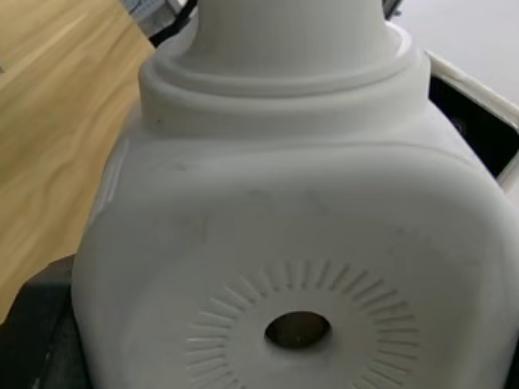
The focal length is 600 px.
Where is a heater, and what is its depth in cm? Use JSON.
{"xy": [295, 286], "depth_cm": 7.5}
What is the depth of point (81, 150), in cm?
48.5
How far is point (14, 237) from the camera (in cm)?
38.3
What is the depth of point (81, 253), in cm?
7.3
